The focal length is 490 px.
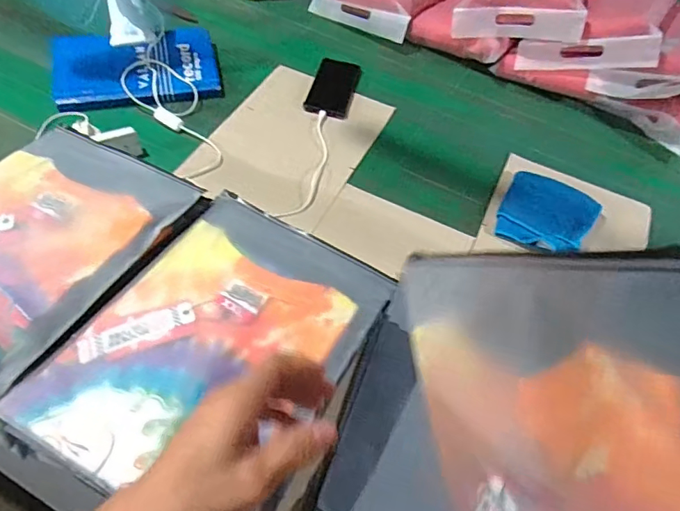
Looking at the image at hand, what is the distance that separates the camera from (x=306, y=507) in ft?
1.798

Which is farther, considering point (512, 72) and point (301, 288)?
point (512, 72)

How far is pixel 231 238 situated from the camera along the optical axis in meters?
0.590

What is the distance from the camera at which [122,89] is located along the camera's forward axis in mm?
878

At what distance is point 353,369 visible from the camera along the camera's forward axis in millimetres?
640

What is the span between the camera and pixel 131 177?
610mm

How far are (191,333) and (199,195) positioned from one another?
194 millimetres

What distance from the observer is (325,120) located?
0.898m

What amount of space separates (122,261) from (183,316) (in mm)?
106

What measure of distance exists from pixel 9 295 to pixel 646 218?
915mm

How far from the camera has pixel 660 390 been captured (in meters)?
0.197

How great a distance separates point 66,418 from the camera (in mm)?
439

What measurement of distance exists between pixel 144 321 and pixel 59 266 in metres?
0.120

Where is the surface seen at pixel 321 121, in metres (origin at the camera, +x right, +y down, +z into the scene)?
(-0.034, -0.244, 0.894)

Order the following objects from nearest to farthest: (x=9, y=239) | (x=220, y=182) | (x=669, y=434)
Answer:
(x=669, y=434), (x=9, y=239), (x=220, y=182)

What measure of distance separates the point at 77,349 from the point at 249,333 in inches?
6.70

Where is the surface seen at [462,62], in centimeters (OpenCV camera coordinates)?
(25.8, -40.7, 103.5)

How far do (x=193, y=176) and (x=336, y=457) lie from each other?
1.619 ft

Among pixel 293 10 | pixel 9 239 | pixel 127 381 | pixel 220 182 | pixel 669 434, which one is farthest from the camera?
pixel 293 10

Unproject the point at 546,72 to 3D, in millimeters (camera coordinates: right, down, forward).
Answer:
(404, -358, 958)

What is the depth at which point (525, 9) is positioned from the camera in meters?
0.915

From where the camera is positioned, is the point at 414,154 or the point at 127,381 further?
the point at 414,154

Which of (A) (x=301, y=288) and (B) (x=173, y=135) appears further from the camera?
(B) (x=173, y=135)
